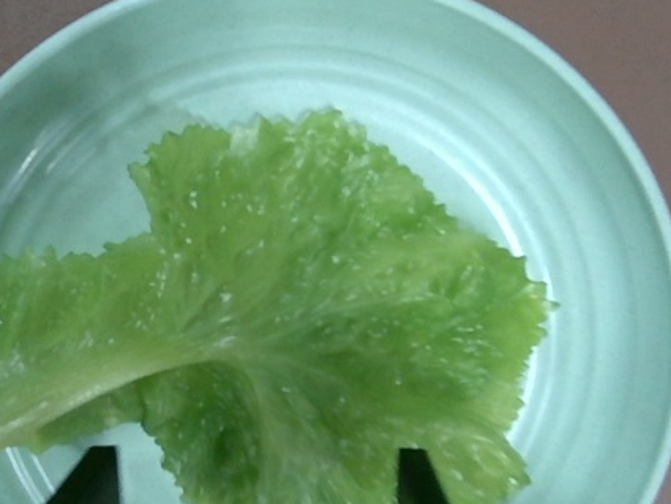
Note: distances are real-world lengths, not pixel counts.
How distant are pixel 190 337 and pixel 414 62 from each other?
0.276 feet

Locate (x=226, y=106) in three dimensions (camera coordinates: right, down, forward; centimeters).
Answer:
(-2.7, -3.6, 15.1)

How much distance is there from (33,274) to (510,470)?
12.8 centimetres

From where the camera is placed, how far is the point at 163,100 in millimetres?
146

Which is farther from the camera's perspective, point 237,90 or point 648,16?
point 648,16

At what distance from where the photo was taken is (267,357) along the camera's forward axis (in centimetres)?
14.5

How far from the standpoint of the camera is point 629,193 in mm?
154

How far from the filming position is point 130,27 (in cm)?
12.9

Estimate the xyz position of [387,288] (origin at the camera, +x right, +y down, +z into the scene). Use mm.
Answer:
(13, 9, 151)

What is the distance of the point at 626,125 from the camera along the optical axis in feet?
0.578

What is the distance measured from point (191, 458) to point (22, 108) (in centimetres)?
9.7

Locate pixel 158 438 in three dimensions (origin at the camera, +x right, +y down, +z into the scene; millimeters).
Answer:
(-46, 49, 157)

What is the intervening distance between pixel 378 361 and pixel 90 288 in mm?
71

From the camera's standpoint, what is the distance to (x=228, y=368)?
146 millimetres

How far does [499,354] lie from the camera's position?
162 millimetres

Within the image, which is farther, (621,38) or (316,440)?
(621,38)

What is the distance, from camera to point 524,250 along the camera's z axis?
0.553 feet

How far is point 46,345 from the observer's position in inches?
5.35

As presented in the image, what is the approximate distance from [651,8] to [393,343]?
11.5 centimetres

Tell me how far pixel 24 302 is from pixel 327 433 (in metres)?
0.079
